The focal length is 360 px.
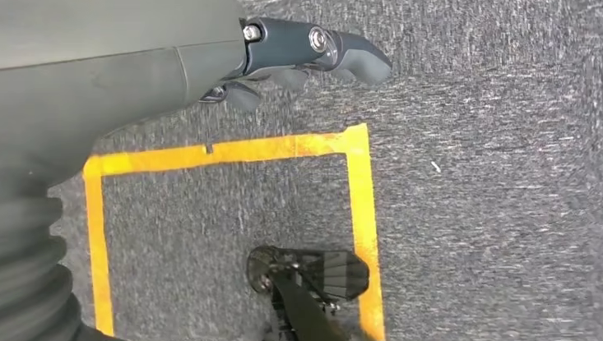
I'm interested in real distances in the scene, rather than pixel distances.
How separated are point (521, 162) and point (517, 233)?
97mm

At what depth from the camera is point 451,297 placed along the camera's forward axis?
19.54 inches

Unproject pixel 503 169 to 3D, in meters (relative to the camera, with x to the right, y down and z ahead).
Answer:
(0.271, -0.001, 0.471)

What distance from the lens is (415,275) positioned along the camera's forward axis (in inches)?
19.83

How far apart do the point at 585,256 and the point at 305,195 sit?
0.382 m

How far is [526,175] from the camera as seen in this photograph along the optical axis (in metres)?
0.465

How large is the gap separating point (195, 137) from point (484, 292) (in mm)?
485

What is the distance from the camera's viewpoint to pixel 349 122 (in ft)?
1.668

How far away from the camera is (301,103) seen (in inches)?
20.48

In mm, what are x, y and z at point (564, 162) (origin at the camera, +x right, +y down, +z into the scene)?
(344, -11, 454)

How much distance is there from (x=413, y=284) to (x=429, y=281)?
0.023m

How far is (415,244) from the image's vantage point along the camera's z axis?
0.501 m

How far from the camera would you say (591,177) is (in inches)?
17.61

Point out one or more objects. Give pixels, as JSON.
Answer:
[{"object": "yellow tape square", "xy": [359, 218]}]

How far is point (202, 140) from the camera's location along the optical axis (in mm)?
561
